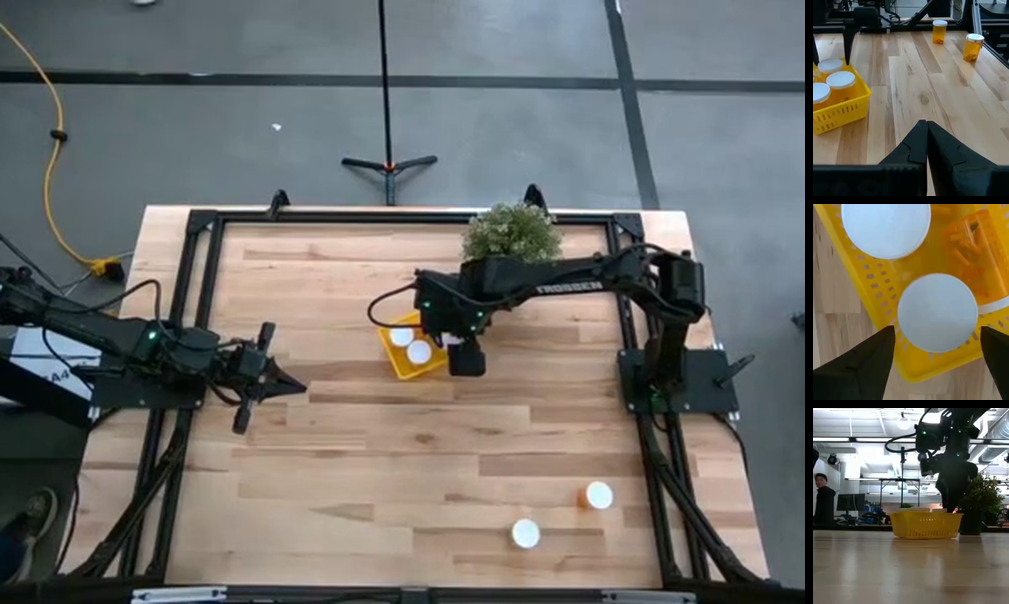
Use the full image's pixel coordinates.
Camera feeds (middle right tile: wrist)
I'm about to grab the upright pill bottle seen at (936, 312). How wide is it?
[1] 0.044 meters
[2] 0.094 meters
[3] 0.064 meters
[4] 0.030 meters

[1]

